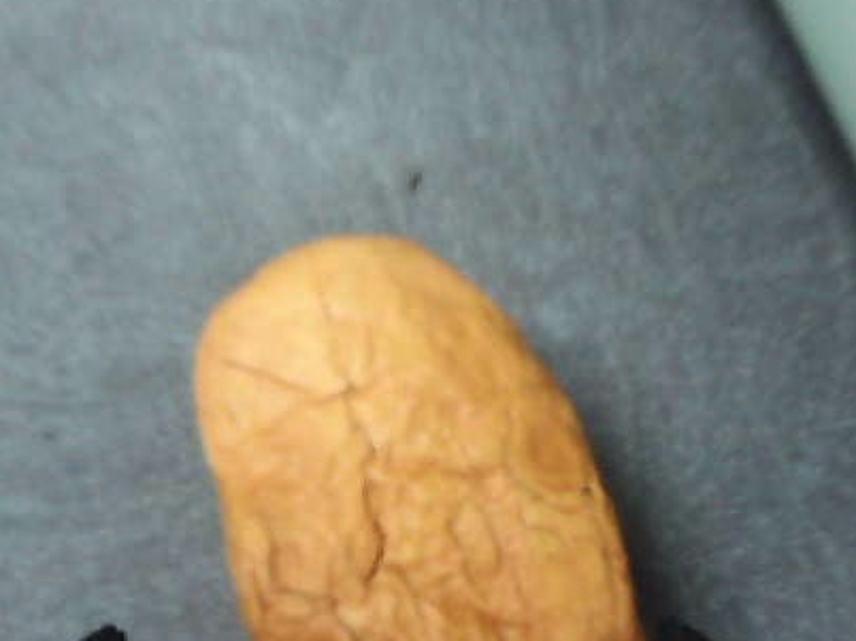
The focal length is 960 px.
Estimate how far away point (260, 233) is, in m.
0.181
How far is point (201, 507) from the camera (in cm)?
16.5
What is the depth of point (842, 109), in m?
0.154
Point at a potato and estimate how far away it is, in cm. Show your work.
Location: (426, 550)
Edge pixels: (247, 624), (615, 527)
Apparent size = √((615 - 247)² + (624 - 527)²) = 381 px
Real size ≈ 4.7 cm
Distance = focal length × real size / apparent size = 960 × 4.7 / 381 = 11.8 cm
